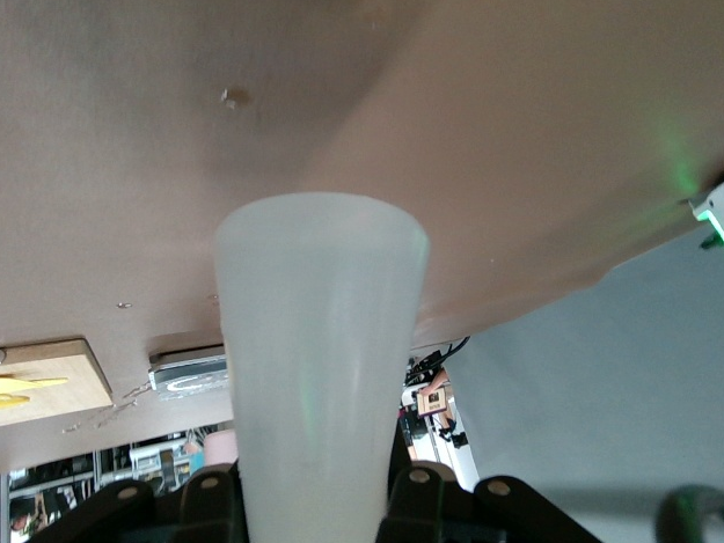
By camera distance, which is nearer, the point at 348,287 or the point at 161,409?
the point at 348,287

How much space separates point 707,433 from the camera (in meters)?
1.23

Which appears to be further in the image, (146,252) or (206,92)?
(146,252)

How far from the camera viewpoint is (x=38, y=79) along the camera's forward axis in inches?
6.34

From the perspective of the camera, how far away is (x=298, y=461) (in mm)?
107

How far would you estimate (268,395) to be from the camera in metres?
0.11

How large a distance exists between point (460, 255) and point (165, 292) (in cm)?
30.1

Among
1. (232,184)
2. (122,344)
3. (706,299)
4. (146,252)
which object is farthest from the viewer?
(706,299)

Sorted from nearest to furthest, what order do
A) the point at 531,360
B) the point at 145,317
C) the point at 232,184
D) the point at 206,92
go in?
the point at 206,92 → the point at 232,184 → the point at 145,317 → the point at 531,360

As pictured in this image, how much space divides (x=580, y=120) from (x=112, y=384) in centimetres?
68.4

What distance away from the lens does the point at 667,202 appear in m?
0.50

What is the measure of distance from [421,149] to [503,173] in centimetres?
8.9

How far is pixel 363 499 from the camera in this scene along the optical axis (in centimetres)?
11.3

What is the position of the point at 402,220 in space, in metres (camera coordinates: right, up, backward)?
(0.011, 0.014, -0.125)

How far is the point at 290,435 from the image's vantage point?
107mm

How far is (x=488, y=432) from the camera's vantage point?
78.04 inches

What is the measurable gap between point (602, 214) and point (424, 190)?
0.27 m

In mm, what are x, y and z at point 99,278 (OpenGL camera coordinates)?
(-191, -5, -323)

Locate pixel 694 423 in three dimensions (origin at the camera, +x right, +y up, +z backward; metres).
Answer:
(0.942, -0.430, -1.255)

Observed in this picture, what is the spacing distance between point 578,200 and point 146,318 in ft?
1.40

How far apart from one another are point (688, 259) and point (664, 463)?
62.3 centimetres

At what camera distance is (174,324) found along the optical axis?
465mm

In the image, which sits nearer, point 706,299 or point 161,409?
point 161,409
